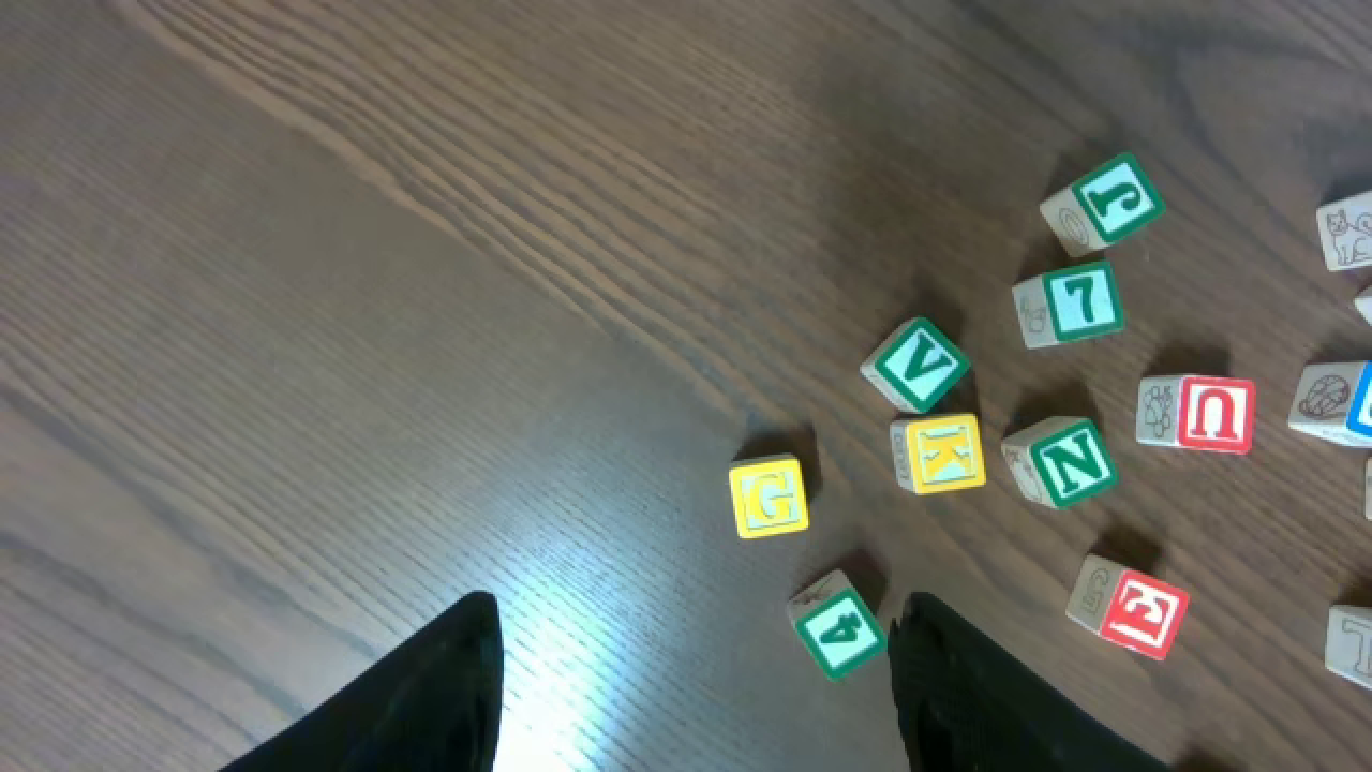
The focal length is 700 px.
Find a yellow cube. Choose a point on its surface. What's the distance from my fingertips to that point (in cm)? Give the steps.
Where the fingertips would meet: pixel (683, 633), depth ≈ 9.5 cm
Yellow cube: pixel (768, 505), depth ≈ 29.3 cm
Ahead = object depth - fingertip depth = 29.3 - 9.5 = 19.8 cm
Right of the fingertips ≈ 3.4 cm
Down from the fingertips ≈ 1.6 cm
Total distance = √(ahead² + right² + down²) = √(19.8² + 3.4² + 1.6²) = 20.2 cm
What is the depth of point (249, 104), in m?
0.340
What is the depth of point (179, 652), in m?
0.336
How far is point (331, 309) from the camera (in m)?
0.335
